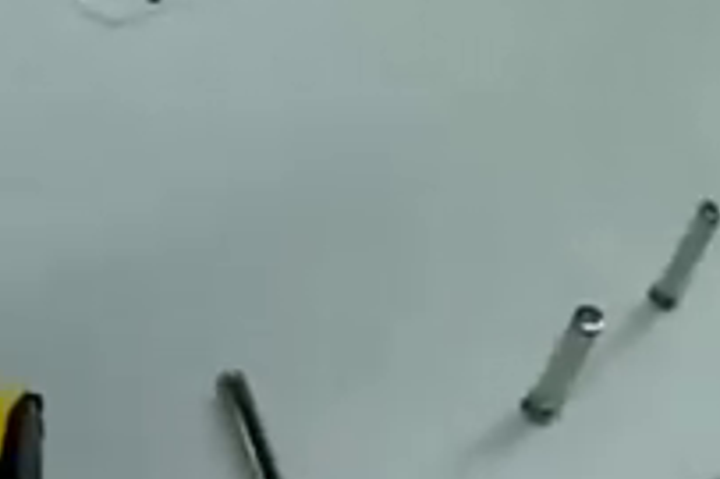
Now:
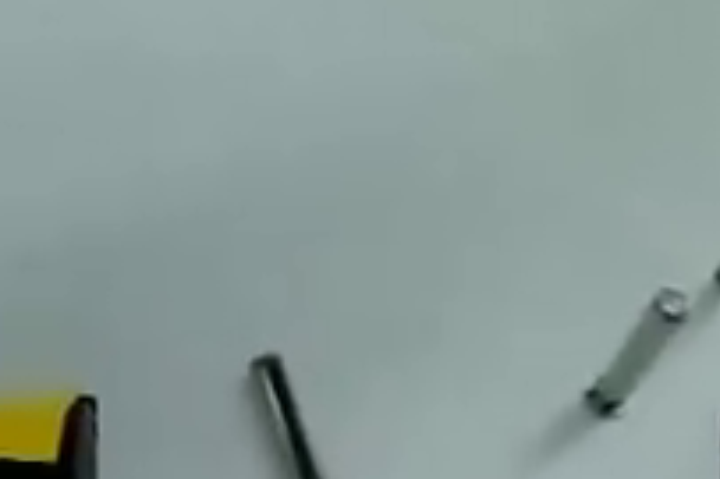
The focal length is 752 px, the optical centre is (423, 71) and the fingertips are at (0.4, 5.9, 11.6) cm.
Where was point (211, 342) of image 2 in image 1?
[177, 362]
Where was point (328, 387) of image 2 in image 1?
[288, 399]
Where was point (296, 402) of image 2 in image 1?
[257, 414]
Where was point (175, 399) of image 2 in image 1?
[144, 413]
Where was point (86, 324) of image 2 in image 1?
[64, 349]
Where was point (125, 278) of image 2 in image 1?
[99, 308]
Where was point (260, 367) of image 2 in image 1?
[225, 383]
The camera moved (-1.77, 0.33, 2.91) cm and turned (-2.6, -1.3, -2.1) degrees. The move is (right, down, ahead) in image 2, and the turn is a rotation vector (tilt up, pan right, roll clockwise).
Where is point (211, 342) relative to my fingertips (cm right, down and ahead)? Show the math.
Match in image 1: (177, 362)
Lens distortion: too large to triangulate
Estimated depth ≈ 23.5 cm
Right of the camera ≈ -7.2 cm
Down from the camera ≈ 9.1 cm
Offset = (right, down, depth) - fingertips = (-7.2, 9.1, 23.5) - (0.4, 5.9, 11.6) = (-7.6, 3.2, 11.9) cm
Would closing now pinch that exact spot? no
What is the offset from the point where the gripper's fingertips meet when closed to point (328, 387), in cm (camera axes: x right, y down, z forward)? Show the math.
Match in image 1: (288, 399)
Lens distortion: too large to triangulate
Estimated depth ≈ 23.1 cm
Right of the camera ≈ -3.1 cm
Down from the camera ≈ 10.4 cm
Offset = (right, down, depth) - fingertips = (-3.1, 10.4, 23.1) - (0.4, 5.9, 11.6) = (-3.5, 4.5, 11.5) cm
Would closing now pinch that exact spot? no
